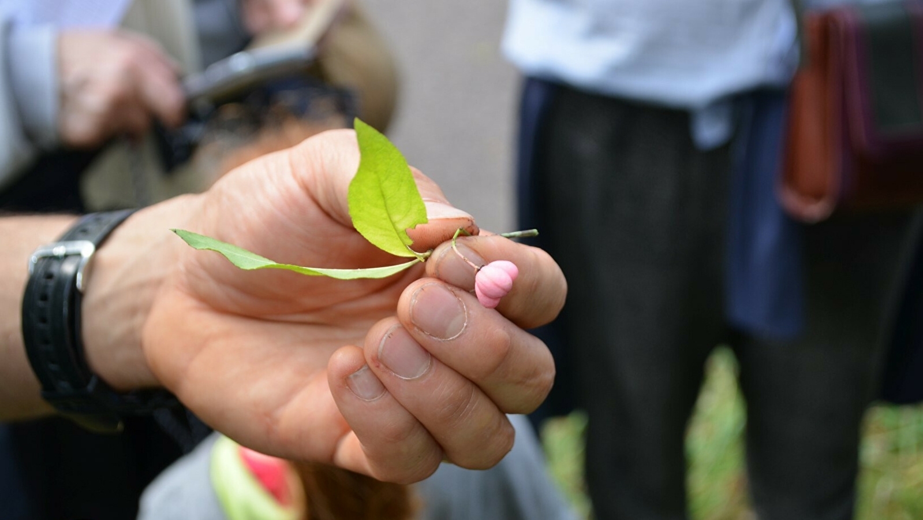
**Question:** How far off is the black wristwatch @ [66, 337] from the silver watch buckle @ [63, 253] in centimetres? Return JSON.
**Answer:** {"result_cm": 3.6}

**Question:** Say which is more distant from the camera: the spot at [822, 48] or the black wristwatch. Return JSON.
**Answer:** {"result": "spot at [822, 48]"}

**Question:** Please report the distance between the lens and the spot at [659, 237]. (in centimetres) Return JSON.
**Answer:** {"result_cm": 58.3}

